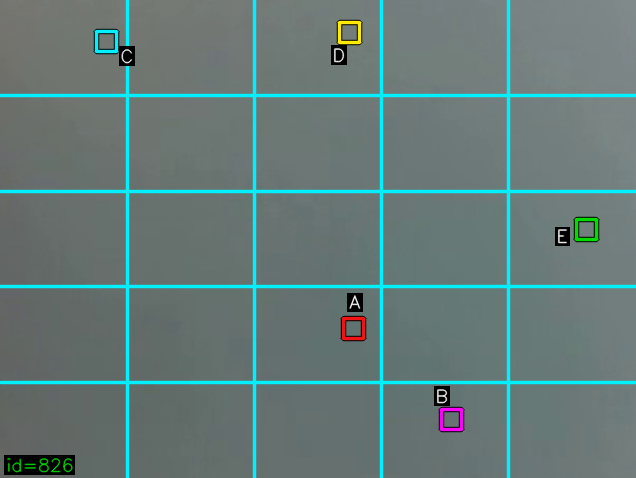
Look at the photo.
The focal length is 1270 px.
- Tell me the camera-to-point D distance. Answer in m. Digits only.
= 0.494
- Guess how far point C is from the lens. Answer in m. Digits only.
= 0.507
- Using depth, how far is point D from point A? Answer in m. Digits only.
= 0.126
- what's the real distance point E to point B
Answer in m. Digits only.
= 0.105
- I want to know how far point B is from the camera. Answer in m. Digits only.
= 0.552
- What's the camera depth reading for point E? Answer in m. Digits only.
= 0.513
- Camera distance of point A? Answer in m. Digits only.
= 0.540
